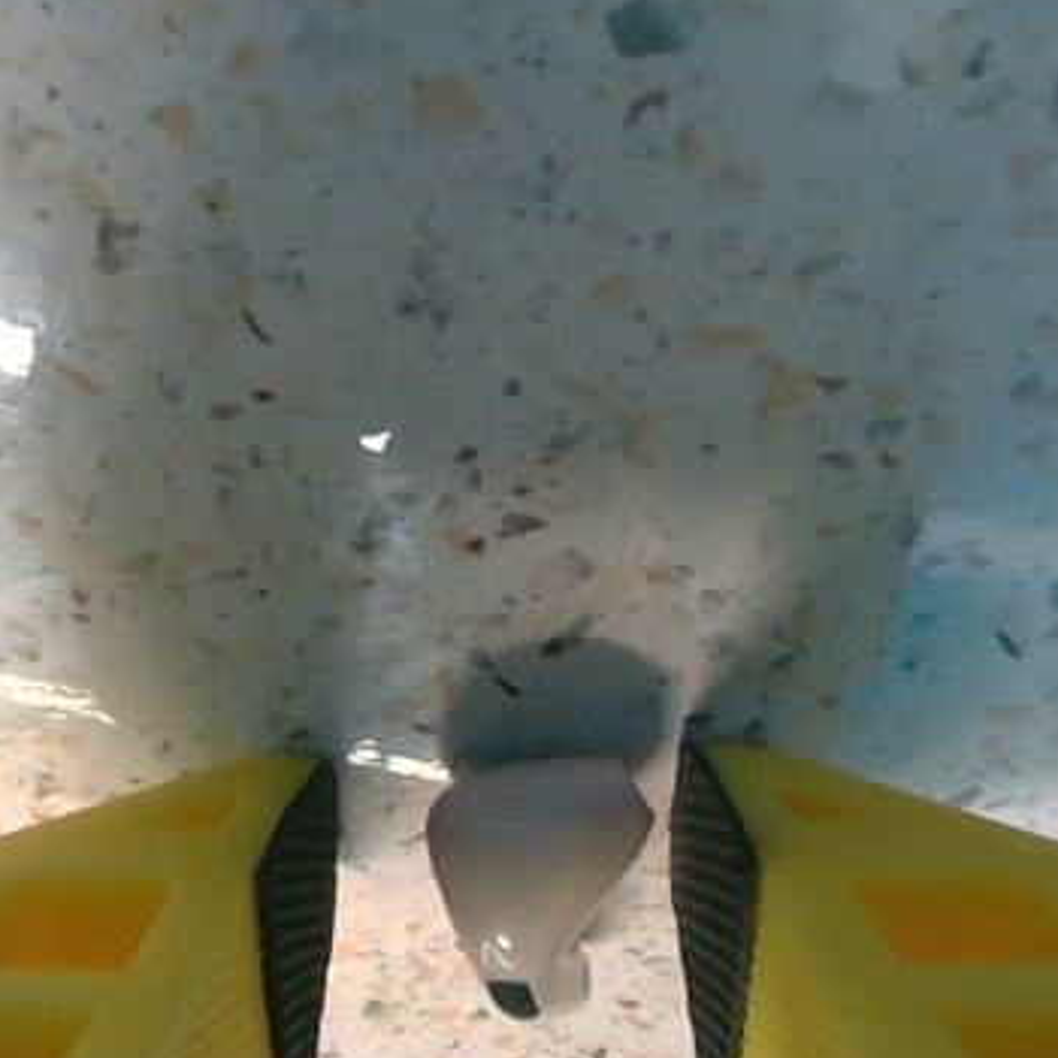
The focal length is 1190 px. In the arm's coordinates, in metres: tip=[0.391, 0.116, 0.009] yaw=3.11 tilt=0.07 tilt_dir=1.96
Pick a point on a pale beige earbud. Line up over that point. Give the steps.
Pale beige earbud: pixel (533, 872)
Spot straight below the gripper: (499, 799)
Gap right in the picture ≈ 0.003 m
Gap up in the picture ≈ 0.004 m
Picture right, in the arm's axes = (cos(yaw), sin(yaw)) = (cos(3.11), sin(3.11)) = (-1.000, 0.032)
Picture up, in the arm's axes = (-sin(yaw), cos(yaw)) = (-0.032, -1.000)
Move = gap right * picture right + gap up * picture up = 0.003 * (-1.000, 0.032) + 0.004 * (-0.032, -1.000) = (-0.003, -0.004) m
New position = tip + move = (0.391, 0.116) + (-0.003, -0.004) = (0.388, 0.112) m
Length of the move = sqrt((-0.003)^2 + (-0.004)^2) = 0.005 m
Already lined up (within 0.02 m)? 0.005 < 0.02, so yes
